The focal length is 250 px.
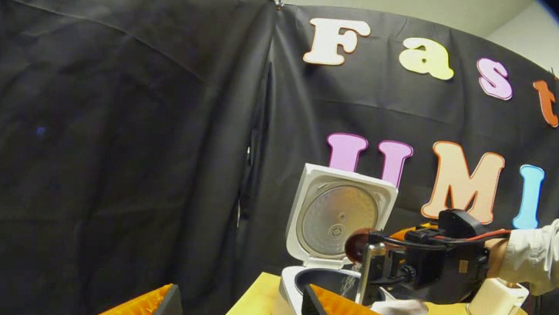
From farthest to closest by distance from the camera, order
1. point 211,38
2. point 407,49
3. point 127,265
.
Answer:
point 407,49
point 211,38
point 127,265

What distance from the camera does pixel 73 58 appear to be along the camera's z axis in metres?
0.246

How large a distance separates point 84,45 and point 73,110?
0.403 feet

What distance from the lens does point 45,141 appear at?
0.234 m

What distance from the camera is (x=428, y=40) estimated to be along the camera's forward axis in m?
0.822

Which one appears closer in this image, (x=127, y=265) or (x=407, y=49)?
(x=127, y=265)

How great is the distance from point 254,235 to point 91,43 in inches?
32.59

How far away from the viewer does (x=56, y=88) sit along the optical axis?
23.4cm

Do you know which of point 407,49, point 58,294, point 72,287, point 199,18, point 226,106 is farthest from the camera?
point 407,49

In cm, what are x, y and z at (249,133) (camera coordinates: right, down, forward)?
(-10.5, -9.5, 86.2)

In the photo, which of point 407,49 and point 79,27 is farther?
point 407,49

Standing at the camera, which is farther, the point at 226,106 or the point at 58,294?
the point at 226,106

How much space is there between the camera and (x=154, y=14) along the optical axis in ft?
1.221

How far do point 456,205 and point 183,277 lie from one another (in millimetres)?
1003

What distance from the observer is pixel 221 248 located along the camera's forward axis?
78.8 cm

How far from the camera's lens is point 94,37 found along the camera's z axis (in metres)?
0.267

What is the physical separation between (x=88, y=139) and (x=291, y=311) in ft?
1.538

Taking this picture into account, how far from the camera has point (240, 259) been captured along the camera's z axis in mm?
856

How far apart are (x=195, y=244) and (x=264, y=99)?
64.0cm

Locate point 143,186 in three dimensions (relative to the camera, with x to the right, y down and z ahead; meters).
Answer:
(-0.287, 0.065, 0.459)

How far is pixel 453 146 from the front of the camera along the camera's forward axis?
75.9 cm

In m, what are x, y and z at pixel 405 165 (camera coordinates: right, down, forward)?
(0.463, 0.023, 0.822)

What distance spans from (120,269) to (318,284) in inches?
17.71
